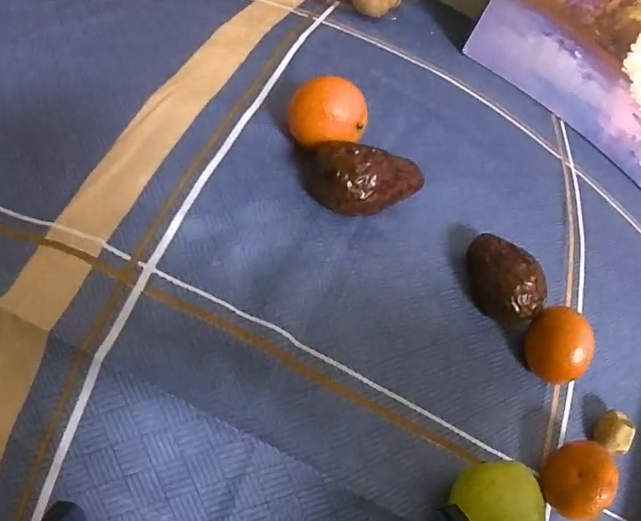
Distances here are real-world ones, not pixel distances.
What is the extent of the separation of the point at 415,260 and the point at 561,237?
4.52 inches

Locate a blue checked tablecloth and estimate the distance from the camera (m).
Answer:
[172,376], 0.142 m

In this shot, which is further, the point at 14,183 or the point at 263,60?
the point at 263,60

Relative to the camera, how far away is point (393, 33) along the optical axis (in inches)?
11.99

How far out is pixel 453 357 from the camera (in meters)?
0.182

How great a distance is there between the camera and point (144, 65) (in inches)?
8.43

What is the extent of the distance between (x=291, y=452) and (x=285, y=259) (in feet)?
0.245

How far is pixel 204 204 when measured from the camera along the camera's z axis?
17.9cm

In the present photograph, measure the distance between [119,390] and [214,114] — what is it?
0.136 m

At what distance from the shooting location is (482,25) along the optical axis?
30.7cm

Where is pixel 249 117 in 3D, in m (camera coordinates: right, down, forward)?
(-0.032, -0.071, 0.211)

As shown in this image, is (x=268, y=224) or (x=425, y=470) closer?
(x=425, y=470)

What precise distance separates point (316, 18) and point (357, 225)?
0.587 feet

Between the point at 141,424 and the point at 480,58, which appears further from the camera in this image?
the point at 480,58

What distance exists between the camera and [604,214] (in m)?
0.283

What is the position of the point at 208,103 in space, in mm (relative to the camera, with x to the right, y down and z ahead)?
(-51, -80, 209)

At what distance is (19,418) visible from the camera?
0.118 meters

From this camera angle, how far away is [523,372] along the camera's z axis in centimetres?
19.2
